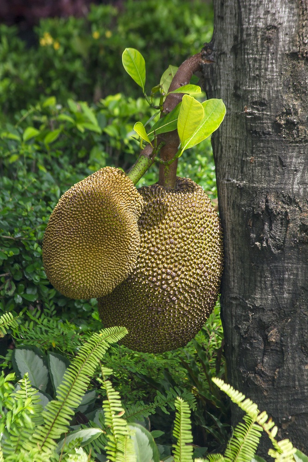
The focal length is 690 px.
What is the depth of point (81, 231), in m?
1.395
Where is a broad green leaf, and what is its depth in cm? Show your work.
Pixel: (206, 123)
Endpoints: (182, 152), (222, 100)
Size in the image = √((222 - 182)² + (152 - 100)²) = 66 px
True size ≈ 13.6 cm
Distance = focal length · true size / size in the image = 690 · 13.6 / 66 = 142.2 cm
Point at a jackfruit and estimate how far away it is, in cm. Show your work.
Pixel: (169, 271)
Endpoints: (145, 351), (194, 182)
Size in the image = √((194 - 145)² + (351 - 182)²) = 176 px
True size ≈ 37.6 cm
Distance = focal length · true size / size in the image = 690 · 37.6 / 176 = 147.4 cm
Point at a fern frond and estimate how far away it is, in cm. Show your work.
Pixel: (73, 388)
Endpoints: (39, 447), (111, 327)
Size in the image = √((111 - 39)² + (447 - 327)²) = 140 px
True size ≈ 26.9 cm
Distance = focal length · true size / size in the image = 690 · 26.9 / 140 = 132.6 cm
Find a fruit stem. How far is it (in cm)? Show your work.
Pixel: (173, 136)
Endpoints: (163, 185), (190, 56)
Size in the image = √((190 - 163)² + (185 - 56)²) = 132 px
True size ≈ 28.8 cm
Distance = focal length · true size / size in the image = 690 · 28.8 / 132 = 150.5 cm
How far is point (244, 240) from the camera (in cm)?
147.7
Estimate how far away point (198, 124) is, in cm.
140.6
